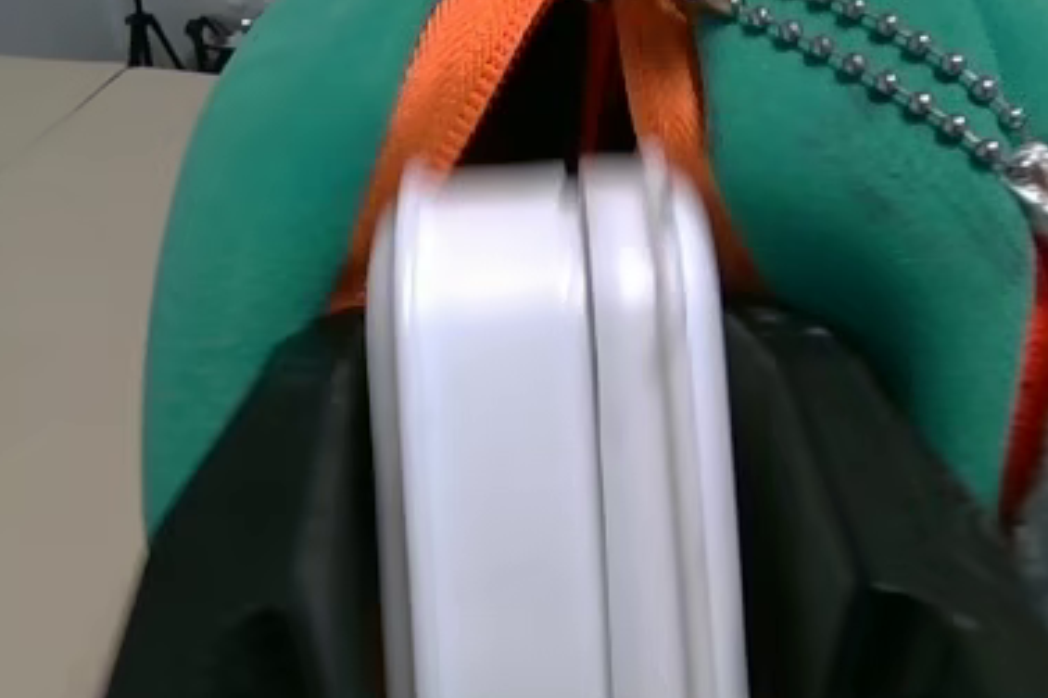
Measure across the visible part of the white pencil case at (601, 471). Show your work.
Actual size ≈ 3.0 cm
Edges: (378, 487), (732, 462)
Size in pixels = sqrt((732 - 378)^2 + (487 - 462)^2) = 355 px
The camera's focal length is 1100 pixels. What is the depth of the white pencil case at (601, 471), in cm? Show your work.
Depth = focal length * actual size / size in pixels = 1100 * 3.0 / 355 = 9.3 cm
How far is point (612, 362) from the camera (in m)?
0.092
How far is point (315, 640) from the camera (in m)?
0.077
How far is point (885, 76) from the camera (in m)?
0.104
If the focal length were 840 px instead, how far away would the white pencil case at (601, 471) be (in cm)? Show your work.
Depth = focal length * actual size / size in pixels = 840 * 3.0 / 355 = 7.1 cm
